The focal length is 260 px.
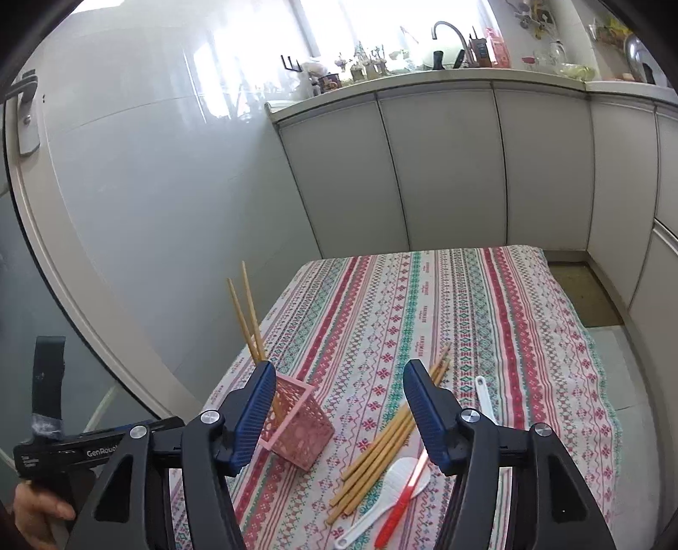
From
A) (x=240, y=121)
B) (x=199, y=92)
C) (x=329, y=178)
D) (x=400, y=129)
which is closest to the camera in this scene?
(x=199, y=92)

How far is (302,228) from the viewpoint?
3.537 feet

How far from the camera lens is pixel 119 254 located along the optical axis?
1.309 ft

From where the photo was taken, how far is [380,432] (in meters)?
0.270

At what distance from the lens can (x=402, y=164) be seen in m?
0.864

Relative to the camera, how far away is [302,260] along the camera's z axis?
1062 millimetres

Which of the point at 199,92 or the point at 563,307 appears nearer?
the point at 563,307

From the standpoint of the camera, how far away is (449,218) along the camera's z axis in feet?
3.011

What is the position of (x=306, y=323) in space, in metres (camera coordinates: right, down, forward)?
(-0.062, 0.092, 0.496)

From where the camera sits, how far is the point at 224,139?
0.672 m

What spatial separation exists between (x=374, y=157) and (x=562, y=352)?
83.9 cm

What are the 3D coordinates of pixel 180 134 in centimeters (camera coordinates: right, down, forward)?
(-40.9, -37.8, 52.6)

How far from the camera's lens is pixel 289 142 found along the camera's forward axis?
937 mm

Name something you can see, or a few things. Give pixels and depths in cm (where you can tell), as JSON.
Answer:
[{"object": "white spoon", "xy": [485, 397], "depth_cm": 26.2}, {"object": "white rice paddle", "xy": [394, 488], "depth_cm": 20.0}, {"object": "floor", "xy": [629, 382]}, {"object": "patterned tablecloth", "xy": [429, 305], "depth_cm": 44.2}, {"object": "pink lattice holder", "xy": [298, 429], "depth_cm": 22.6}]

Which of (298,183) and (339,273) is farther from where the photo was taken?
(298,183)

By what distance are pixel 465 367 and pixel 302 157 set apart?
930 millimetres

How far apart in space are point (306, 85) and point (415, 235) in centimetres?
99.1

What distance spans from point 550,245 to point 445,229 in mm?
468
